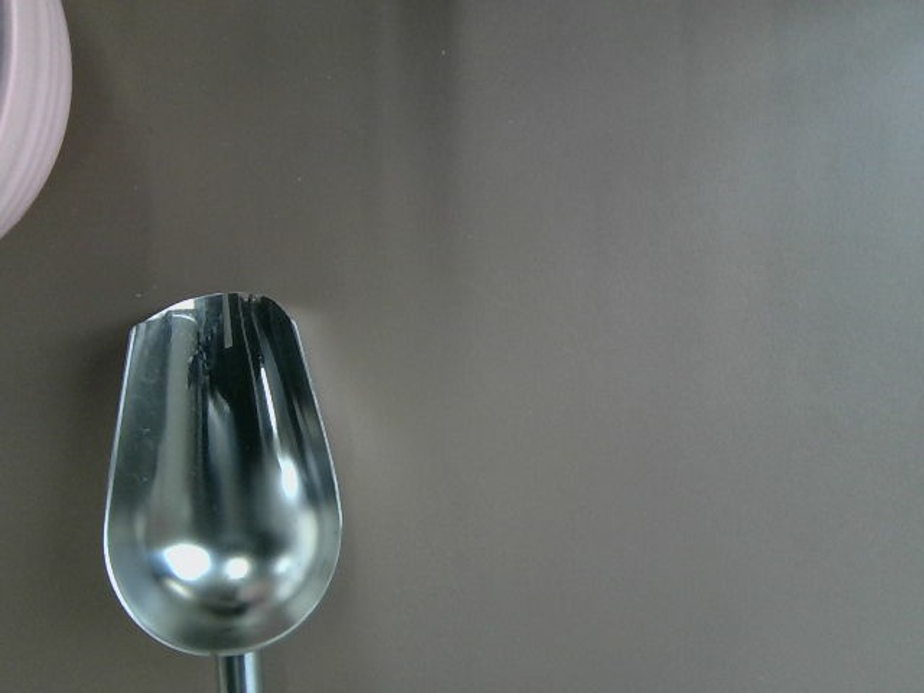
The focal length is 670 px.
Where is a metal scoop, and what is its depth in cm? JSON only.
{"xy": [223, 530], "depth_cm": 28.5}
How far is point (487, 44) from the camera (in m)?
0.288
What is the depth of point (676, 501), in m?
0.315
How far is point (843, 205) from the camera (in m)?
0.300
